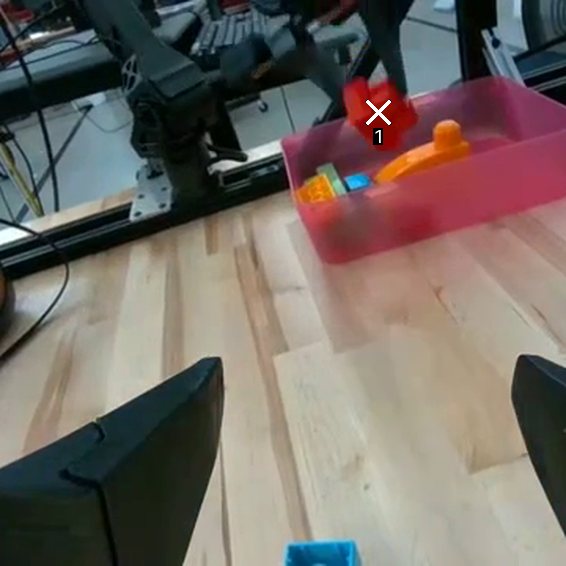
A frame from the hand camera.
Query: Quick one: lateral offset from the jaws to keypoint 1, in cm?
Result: 2.8 cm right
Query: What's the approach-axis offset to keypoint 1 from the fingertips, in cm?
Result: roughly 30.2 cm
